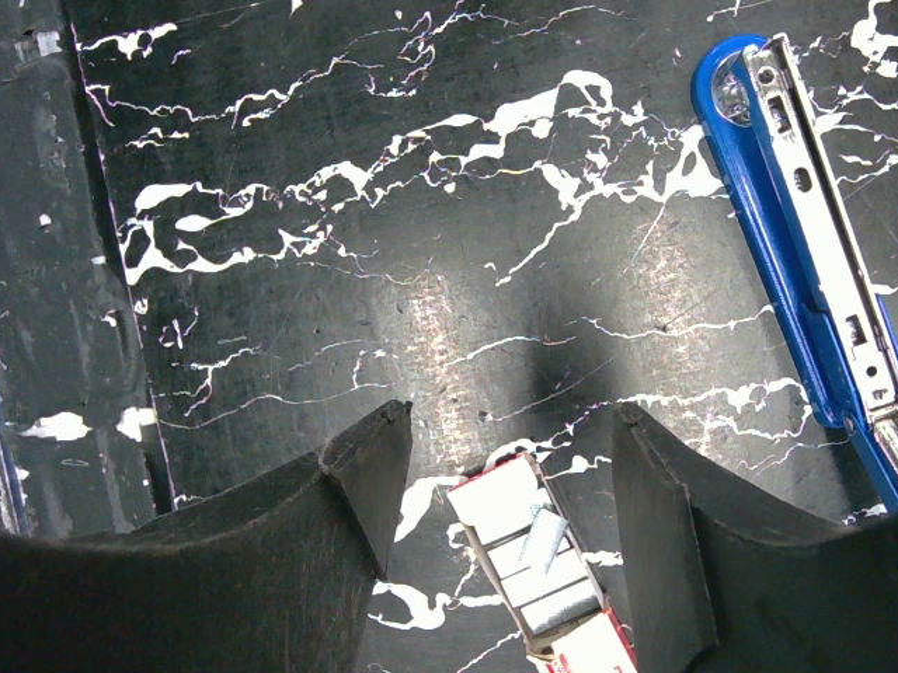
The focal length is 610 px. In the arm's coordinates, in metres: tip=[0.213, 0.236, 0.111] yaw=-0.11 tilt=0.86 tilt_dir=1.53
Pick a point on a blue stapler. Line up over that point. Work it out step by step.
Blue stapler: pixel (749, 94)
Where the gripper would land: (535, 382)
Offset right in the picture ≈ 0.077 m
Offset up in the picture ≈ 0.102 m
Picture right, in the arm's axes = (cos(yaw), sin(yaw)) = (cos(-0.11), sin(-0.11)) = (0.994, -0.110)
Picture up, in the arm's axes = (-sin(yaw), cos(yaw)) = (0.110, 0.994)
Move = offset right × picture right + offset up × picture up = 0.077 × (0.994, -0.110) + 0.102 × (0.110, 0.994) = (0.088, 0.093) m
New position = tip + move = (0.213, 0.236) + (0.088, 0.093) = (0.301, 0.329) m
Distance to move = √(0.088² + 0.093²) = 0.128 m
Lined up already (within 0.02 m)? 0.128 ≥ 0.02, so no
